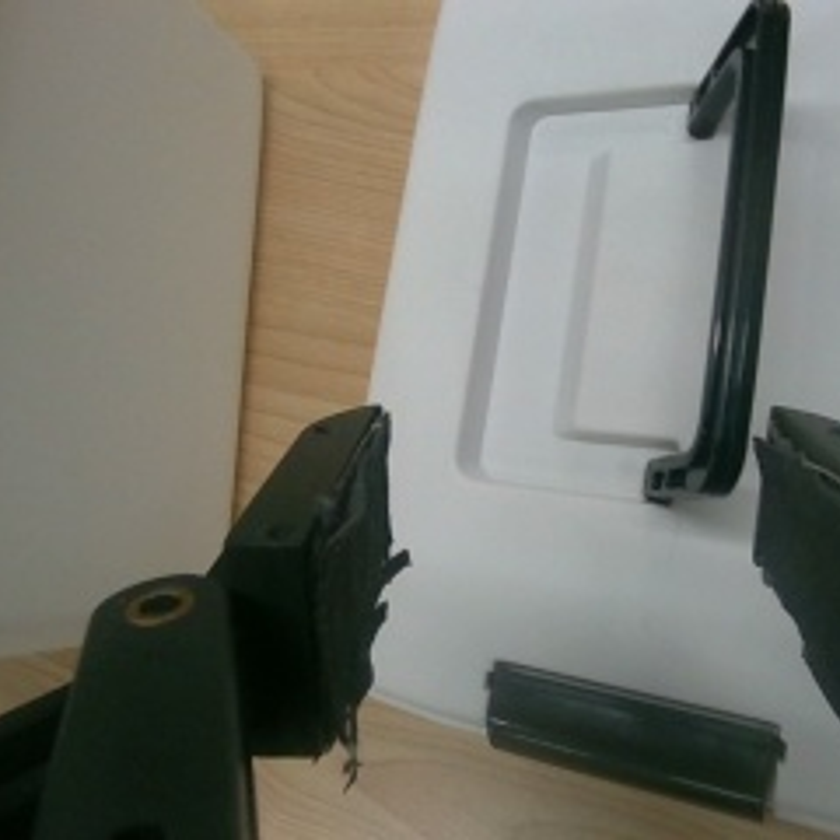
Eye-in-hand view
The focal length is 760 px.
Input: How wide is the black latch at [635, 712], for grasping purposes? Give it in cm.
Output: Maybe 2 centimetres.
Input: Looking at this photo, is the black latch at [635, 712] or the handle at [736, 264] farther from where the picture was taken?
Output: The black latch is further away.
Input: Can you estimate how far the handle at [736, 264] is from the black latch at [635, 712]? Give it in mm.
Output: Around 104 millimetres.
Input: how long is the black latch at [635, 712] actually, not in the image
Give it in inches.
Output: 3 inches end to end.
